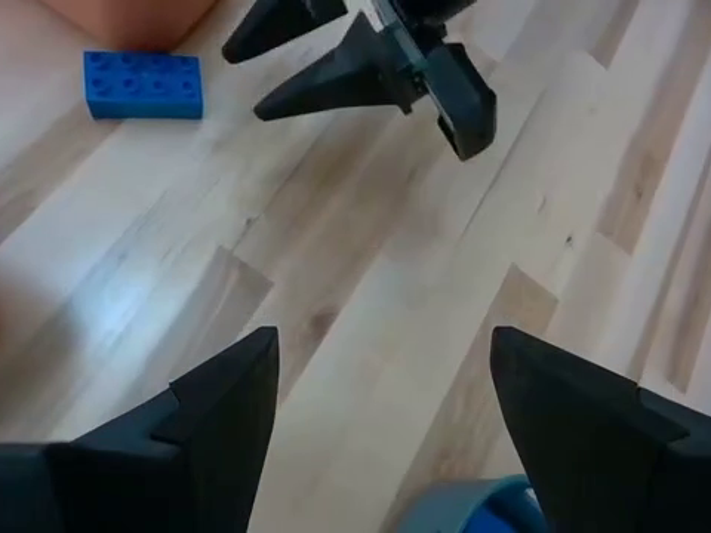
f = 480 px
For the spot at pixel (x=662, y=101) and the spot at pixel (x=443, y=364), how much farther from the camera is the first? Roughly is fine.
0.14m, approximately.

Check which of the spot at pixel (x=608, y=268) and the spot at pixel (x=36, y=342) is farther from the camera.
It would be the spot at pixel (x=608, y=268).

The spot at pixel (x=196, y=209) or the spot at pixel (x=576, y=459), farther from camera?
The spot at pixel (x=196, y=209), it's more distant.

If I'm looking through this camera, how far away is the spot at pixel (x=513, y=344)? Roughly is fine.
Depth: 0.10m.

